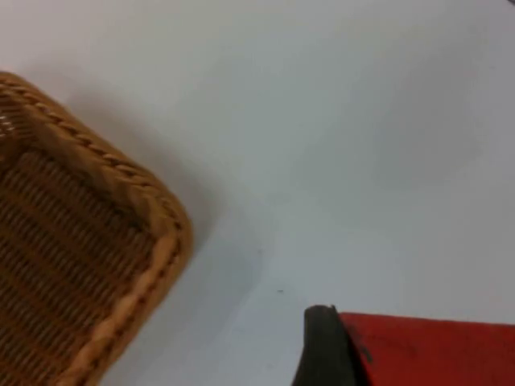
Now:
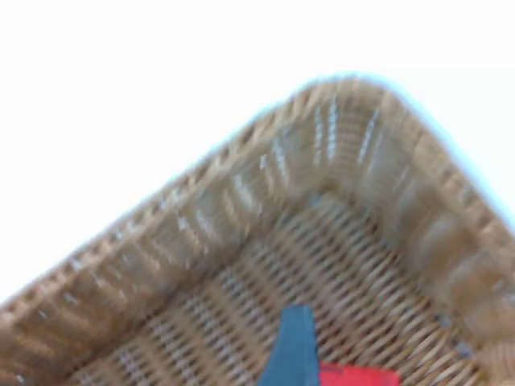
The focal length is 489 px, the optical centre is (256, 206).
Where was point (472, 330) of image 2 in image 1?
[142, 212]
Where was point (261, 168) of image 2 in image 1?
out of view
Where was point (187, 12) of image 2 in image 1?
out of view
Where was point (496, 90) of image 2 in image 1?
[135, 35]
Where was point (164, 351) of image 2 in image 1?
out of view
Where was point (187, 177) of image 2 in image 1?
out of view
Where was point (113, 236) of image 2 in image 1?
out of view
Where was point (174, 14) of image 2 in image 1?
out of view
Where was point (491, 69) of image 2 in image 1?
[127, 19]
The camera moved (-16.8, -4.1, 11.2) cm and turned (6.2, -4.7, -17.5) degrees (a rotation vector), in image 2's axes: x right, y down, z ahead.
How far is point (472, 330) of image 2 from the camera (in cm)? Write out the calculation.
In image 1: (142, 212)
Lens distortion: small
With the camera's turn undone = (142, 212) rotated by (-6.2, 4.7, 17.5) degrees = (178, 236)
Shift in x = 178 - 472 = -294 px
Pixels from centre = 178 - 256 = -78 px
Depth = (focal length * move right - pixels from centre * move ahead) / shift = (489 * (-16.8) - (-78) * 11.2) / (-294) = (-8215.2 - (-873.6)) / (-294) = -7341.6 / (-294) = 25.0 cm
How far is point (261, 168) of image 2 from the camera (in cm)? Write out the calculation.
In image 1: out of view, so can't triangulate
Depth: about 24.8 cm
